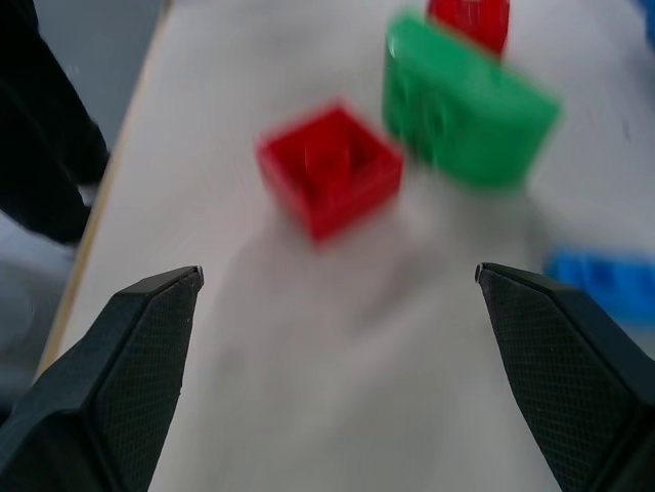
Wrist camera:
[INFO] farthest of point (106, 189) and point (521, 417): point (106, 189)
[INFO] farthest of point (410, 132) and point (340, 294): point (410, 132)
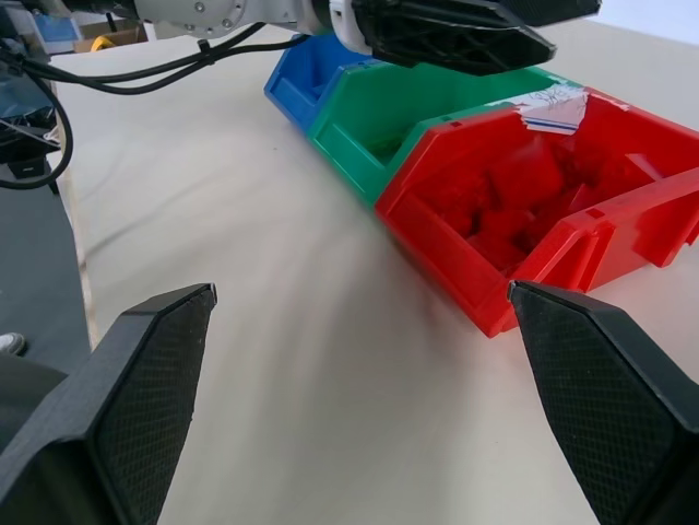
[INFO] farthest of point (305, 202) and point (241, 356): point (305, 202)
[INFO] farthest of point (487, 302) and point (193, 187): point (193, 187)
